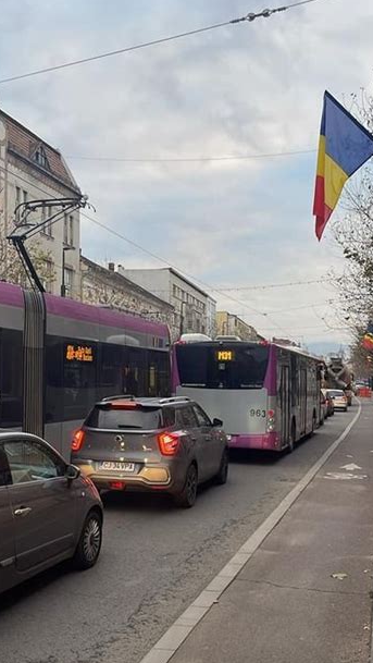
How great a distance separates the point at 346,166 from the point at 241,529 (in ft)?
15.2

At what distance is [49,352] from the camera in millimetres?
12748

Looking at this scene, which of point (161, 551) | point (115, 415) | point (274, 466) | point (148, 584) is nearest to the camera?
point (148, 584)

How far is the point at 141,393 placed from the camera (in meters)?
17.3

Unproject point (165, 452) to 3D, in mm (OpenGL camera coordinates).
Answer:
(-284, -1662, -10170)

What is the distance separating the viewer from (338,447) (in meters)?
21.6

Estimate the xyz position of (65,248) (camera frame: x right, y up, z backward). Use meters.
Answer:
(-7.24, 4.94, -44.72)

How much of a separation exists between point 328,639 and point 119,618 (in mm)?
1633

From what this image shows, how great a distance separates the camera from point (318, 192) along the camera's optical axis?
919 centimetres

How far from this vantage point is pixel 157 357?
60.4ft

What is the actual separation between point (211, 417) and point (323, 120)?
29.1 feet

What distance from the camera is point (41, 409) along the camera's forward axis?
12317 millimetres

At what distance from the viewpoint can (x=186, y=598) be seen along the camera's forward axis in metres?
6.38

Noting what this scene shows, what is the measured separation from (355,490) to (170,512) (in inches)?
161

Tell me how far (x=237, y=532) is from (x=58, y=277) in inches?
1377

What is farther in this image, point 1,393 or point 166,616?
point 1,393

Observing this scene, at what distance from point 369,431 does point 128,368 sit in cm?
1566

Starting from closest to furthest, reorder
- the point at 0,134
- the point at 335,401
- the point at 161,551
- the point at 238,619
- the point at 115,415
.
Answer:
the point at 238,619, the point at 161,551, the point at 115,415, the point at 0,134, the point at 335,401

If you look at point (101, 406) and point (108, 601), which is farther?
point (101, 406)

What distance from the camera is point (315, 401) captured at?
26.6 m

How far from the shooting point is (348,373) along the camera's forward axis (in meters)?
70.8

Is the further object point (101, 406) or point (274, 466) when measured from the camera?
point (274, 466)

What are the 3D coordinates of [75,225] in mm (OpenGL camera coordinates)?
(-6919, 6556, -46562)
